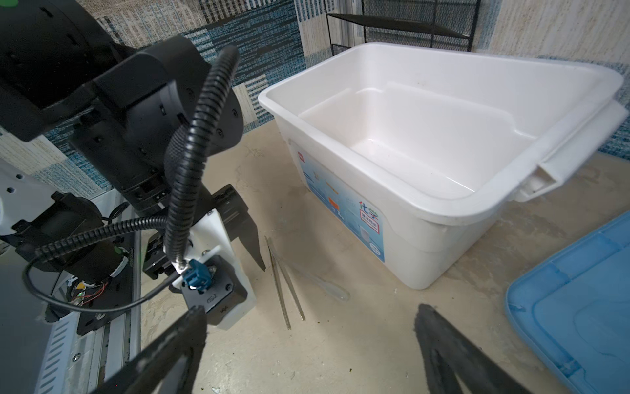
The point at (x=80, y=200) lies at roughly 33.4 cm from the camera.
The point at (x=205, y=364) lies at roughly 26.4 cm from the camera.
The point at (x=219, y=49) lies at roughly 58.4 cm from the camera.
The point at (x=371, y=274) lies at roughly 29.5 cm from the camera.
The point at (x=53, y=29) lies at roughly 13.1 cm from the camera.
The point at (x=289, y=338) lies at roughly 26.5 cm from the camera.
